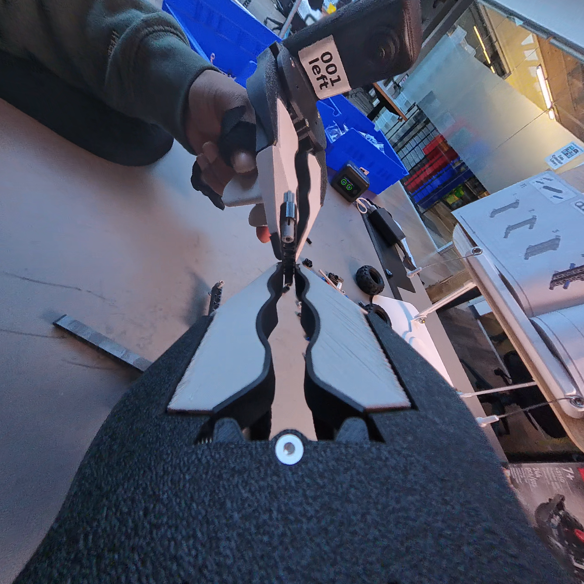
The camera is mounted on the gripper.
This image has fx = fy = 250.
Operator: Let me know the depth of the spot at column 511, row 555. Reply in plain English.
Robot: The scene depth at the spot at column 511, row 555 is 3.9 cm.
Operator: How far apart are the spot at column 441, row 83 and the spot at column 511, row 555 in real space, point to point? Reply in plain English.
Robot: A straight line from the spot at column 441, row 83 to the spot at column 511, row 555 would be 638.9 cm long.
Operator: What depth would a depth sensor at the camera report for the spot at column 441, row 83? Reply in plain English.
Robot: The spot at column 441, row 83 sits 442.0 cm from the camera.
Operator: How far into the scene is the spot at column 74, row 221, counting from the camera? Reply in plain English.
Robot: The scene depth at the spot at column 74, row 221 is 20.1 cm.
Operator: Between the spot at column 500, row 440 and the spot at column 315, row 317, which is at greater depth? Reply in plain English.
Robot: For the spot at column 500, row 440 versus the spot at column 315, row 317, the deeper object is the spot at column 500, row 440.
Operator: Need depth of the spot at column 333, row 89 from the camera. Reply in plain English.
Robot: The camera's distance to the spot at column 333, row 89 comes out to 20.0 cm.
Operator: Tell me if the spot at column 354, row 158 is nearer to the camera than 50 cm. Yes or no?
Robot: no
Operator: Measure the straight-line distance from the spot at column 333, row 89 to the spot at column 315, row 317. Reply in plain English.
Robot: The spot at column 333, row 89 and the spot at column 315, row 317 are 20.5 cm apart.
